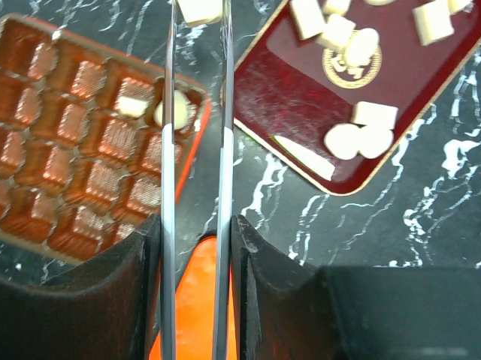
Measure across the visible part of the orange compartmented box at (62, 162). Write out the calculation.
Actual span ≈ 17.9 cm
Edges: (35, 251), (99, 44)
Span in the image = √((99 - 35)² + (251 - 44)²) = 217 px
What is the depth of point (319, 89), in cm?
32.1
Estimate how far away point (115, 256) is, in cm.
9.3
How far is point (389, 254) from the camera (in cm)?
34.3
